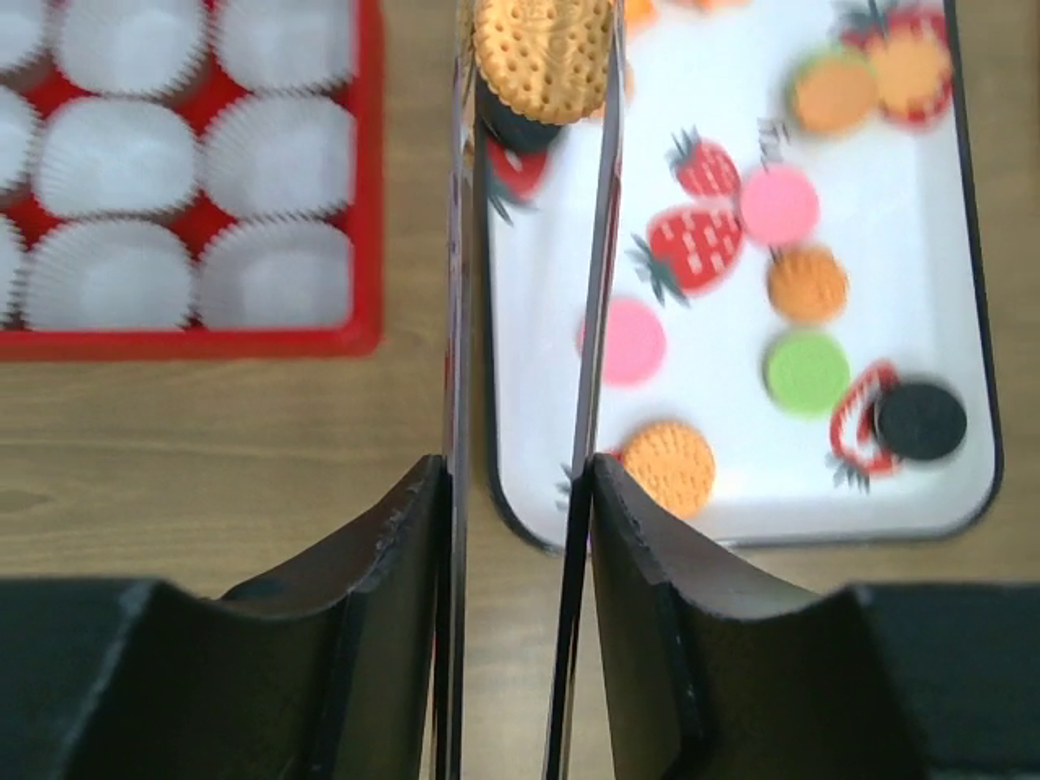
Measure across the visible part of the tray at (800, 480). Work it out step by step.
Actual span ≈ 19.8 cm
Edges: (616, 272), (980, 272)
Span in the image = 980 - 616 = 364 px
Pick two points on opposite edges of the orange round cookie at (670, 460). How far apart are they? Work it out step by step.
Actual span ≈ 4.7 cm
Edges: (641, 431), (708, 498)
Span in the image = √((708 - 641)² + (498 - 431)²) = 95 px
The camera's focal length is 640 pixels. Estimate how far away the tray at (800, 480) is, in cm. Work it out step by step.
Distance from the camera = focal length × actual span / span in the image = 640 × 19.8 / 364 = 34.8 cm
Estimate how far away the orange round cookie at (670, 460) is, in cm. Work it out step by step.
Distance from the camera = focal length × actual span / span in the image = 640 × 4.7 / 95 = 31.7 cm
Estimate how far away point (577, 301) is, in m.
0.336
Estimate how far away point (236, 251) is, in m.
0.311
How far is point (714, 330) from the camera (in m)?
0.338
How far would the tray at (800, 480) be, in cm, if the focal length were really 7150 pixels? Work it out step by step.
Distance from the camera = focal length × actual span / span in the image = 7150 × 19.8 / 364 = 388.9 cm
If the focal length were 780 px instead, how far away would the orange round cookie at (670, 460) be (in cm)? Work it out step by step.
Distance from the camera = focal length × actual span / span in the image = 780 × 4.7 / 95 = 38.6 cm
